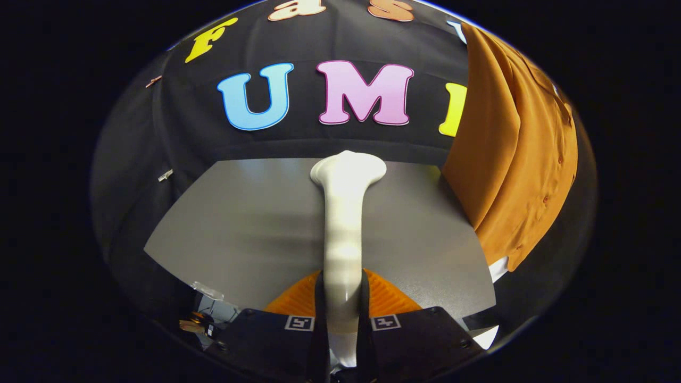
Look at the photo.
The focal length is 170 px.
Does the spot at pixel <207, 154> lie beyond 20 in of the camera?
Yep.
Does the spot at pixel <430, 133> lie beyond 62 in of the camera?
Nope.
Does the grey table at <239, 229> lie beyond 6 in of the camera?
Yep.
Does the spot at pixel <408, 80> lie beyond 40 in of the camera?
Nope.
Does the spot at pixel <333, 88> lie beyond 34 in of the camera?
Nope.
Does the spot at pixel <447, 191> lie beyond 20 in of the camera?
Nope.
